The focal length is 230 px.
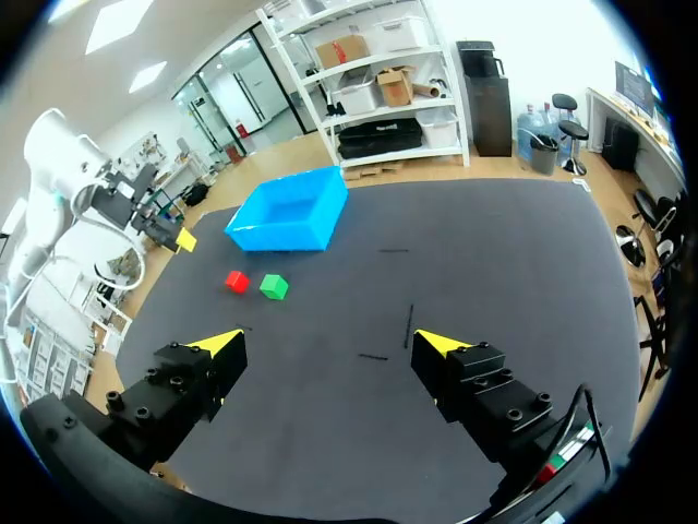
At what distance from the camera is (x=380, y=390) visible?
0.731 feet

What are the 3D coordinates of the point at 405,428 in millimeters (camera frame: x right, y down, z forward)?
(71, 181, 183)

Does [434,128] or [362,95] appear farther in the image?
[434,128]

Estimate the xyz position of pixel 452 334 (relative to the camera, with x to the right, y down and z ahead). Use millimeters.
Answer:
(133, 92, 232)

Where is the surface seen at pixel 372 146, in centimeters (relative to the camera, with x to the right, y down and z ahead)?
(29.0, -88.4, 173.4)

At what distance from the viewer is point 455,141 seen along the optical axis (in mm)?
1448

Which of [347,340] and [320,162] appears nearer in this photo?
[347,340]

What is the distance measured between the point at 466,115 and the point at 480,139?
0.939 ft

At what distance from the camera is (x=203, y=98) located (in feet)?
10.096

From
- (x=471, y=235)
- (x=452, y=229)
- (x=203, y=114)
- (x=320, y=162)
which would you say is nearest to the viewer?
(x=471, y=235)

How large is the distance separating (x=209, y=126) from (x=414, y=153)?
157.11 inches

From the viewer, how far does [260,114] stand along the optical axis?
130.46 inches

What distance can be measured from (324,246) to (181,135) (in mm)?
4820

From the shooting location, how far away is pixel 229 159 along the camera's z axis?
3.982 meters

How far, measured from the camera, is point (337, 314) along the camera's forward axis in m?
0.312

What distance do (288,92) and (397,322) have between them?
386.7 centimetres

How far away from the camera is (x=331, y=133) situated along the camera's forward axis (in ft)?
5.972

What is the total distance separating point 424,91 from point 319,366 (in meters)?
1.786

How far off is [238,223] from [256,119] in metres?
3.948

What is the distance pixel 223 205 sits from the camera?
2.702 meters

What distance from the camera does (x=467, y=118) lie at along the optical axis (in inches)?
58.98

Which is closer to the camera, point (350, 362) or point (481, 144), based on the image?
point (350, 362)

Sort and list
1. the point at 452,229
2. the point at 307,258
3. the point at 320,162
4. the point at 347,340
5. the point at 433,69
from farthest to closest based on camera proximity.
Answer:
1. the point at 320,162
2. the point at 433,69
3. the point at 307,258
4. the point at 452,229
5. the point at 347,340
